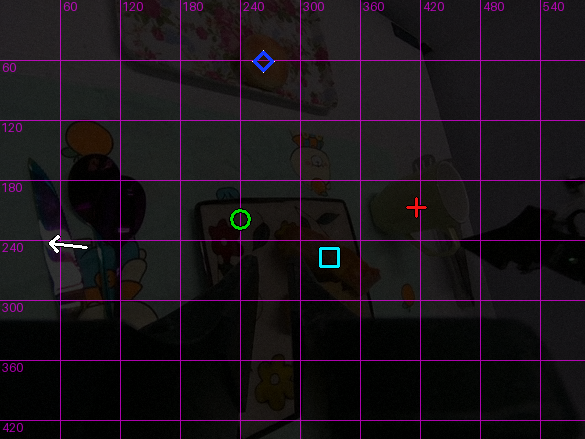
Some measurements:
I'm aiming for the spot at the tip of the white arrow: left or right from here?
Left.
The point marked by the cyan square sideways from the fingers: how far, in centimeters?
4.9 cm right.
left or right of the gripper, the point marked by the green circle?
Left.
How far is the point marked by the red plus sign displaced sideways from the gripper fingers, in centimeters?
16.9 cm right.
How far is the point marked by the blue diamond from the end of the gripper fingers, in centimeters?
31.8 cm.
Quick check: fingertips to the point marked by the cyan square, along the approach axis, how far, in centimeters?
12.2 cm.
